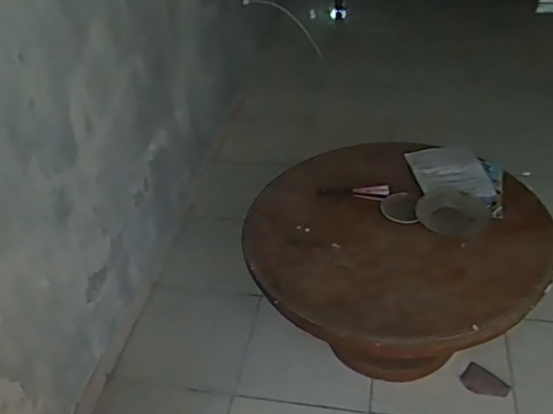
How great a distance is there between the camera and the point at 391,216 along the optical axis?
1624mm

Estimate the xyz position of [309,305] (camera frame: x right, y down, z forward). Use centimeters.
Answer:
(7.9, 23.6, 141.5)

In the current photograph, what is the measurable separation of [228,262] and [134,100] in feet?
2.202

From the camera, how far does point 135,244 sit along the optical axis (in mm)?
1877

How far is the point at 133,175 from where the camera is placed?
1.861 metres

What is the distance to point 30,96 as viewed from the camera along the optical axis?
1.299 m

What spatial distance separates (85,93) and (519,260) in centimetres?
119.3

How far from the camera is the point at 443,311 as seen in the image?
1.373 metres

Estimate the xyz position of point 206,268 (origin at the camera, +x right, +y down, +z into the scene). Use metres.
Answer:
(-0.247, 0.217, 2.094)

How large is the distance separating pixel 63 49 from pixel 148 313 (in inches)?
34.20

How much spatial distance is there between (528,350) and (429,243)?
0.489 m

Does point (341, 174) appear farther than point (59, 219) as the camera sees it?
Yes

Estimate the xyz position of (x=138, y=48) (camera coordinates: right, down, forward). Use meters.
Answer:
(-0.434, -0.499, 1.858)

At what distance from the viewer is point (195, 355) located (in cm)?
180.0

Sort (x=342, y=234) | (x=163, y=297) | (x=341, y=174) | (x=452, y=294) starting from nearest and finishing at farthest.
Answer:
(x=452, y=294) < (x=342, y=234) < (x=341, y=174) < (x=163, y=297)

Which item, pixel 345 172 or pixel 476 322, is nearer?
pixel 476 322

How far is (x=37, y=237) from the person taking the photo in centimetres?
140.7

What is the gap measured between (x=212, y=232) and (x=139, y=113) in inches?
22.06

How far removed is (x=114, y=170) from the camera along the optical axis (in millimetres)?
1733

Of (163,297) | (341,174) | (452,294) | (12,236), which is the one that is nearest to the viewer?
(12,236)

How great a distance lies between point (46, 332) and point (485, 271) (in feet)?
3.584

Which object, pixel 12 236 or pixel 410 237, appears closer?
pixel 12 236

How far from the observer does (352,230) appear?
1.607m
